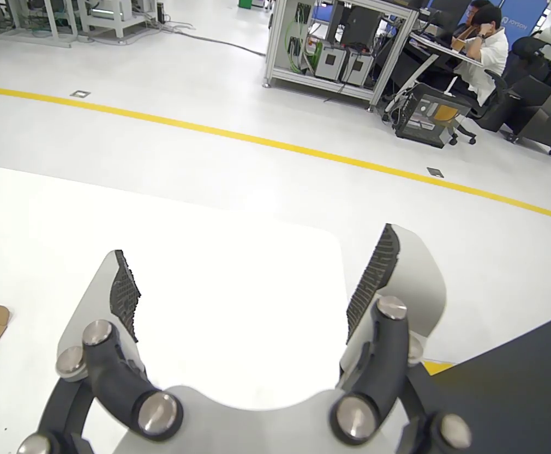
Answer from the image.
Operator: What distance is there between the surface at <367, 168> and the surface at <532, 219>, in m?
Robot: 1.373 metres.
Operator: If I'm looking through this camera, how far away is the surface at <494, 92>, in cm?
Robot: 259.9 centimetres.
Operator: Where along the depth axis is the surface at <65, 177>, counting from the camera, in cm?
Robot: 135.4 centimetres.
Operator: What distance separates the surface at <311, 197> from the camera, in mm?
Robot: 1599 millimetres.
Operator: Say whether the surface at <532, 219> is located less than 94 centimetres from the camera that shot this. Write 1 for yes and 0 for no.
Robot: 0
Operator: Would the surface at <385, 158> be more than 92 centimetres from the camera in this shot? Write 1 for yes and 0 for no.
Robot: 1
